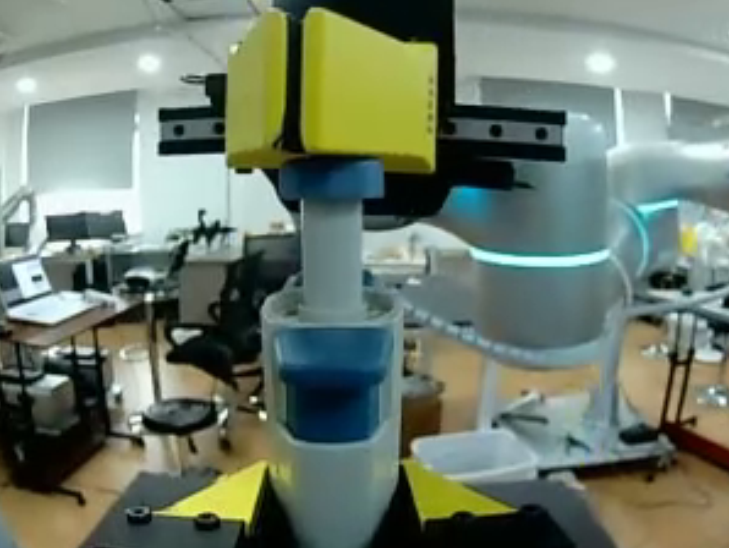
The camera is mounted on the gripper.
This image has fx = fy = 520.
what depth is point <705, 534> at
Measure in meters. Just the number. 1.492
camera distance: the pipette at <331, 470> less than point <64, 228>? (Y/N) Y
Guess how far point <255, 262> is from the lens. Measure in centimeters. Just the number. 258.5
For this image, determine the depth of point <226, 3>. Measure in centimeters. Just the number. 325.0
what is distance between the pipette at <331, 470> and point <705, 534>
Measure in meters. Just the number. 2.138
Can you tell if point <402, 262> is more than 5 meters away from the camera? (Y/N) N
